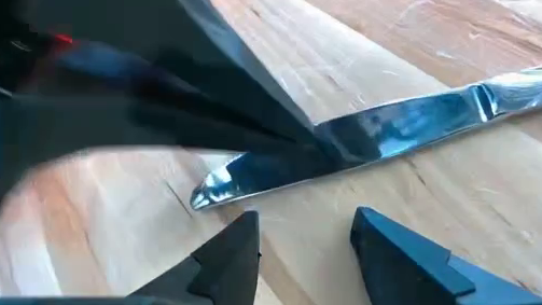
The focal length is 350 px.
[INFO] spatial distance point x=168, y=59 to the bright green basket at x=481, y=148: Not found.
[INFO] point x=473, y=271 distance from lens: 2.6 inches.
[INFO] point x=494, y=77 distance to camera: 3.9 inches.
